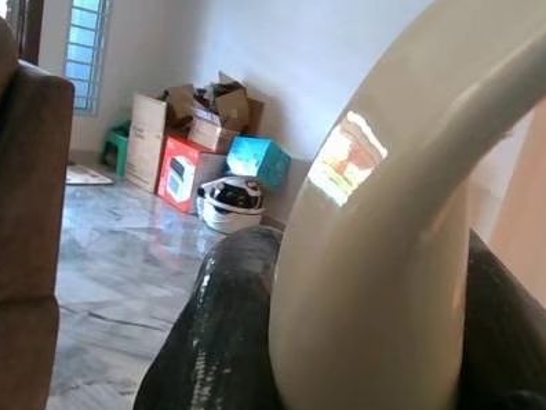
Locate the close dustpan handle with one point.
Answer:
(408,257)

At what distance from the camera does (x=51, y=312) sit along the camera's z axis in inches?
36.90

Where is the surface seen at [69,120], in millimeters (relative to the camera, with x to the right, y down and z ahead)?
(-321, -132, 887)

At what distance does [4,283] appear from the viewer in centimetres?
86.9

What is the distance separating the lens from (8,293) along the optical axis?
2.882 ft

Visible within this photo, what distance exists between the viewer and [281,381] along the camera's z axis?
6.0cm

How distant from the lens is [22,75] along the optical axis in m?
0.858

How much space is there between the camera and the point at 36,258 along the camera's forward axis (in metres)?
0.894

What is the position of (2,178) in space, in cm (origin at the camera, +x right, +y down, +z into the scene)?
(-40.7, -3.9, 83.9)

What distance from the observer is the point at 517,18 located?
0.077 m

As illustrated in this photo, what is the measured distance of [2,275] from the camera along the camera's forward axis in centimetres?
86.3
